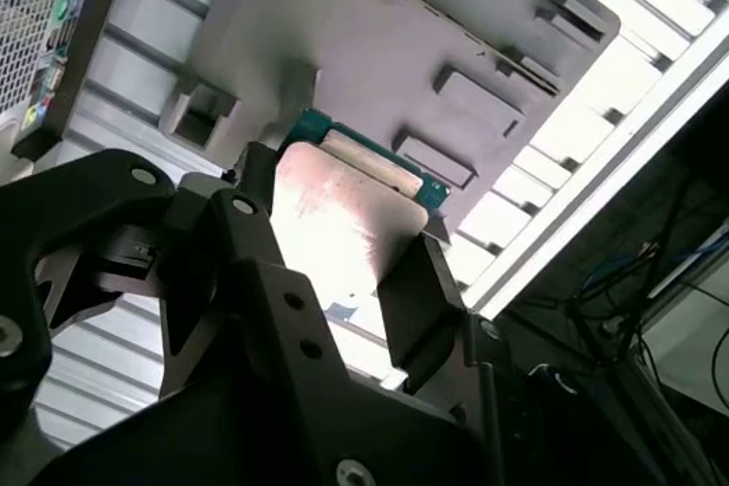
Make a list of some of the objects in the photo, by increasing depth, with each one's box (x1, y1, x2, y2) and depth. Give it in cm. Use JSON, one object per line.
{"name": "black cable", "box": [615, 172, 693, 360], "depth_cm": 113.9}
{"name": "black cable", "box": [565, 303, 611, 367], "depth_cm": 117.4}
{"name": "black cable", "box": [573, 247, 655, 301], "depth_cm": 128.0}
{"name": "black cable", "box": [518, 296, 565, 310], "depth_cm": 135.7}

